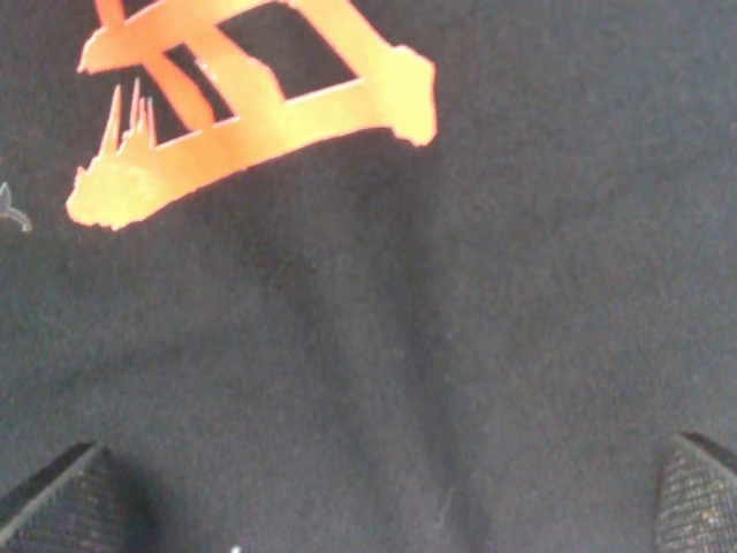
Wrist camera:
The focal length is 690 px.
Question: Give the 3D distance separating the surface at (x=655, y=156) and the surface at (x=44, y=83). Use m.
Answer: 0.099 meters

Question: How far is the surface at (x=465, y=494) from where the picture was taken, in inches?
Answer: 5.0 inches

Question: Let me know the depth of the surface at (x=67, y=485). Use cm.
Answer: 10.1 centimeters

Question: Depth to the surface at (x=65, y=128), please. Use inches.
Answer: 4.5 inches

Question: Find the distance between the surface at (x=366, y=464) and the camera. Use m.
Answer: 0.127 meters

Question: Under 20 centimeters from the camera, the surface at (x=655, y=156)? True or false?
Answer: True

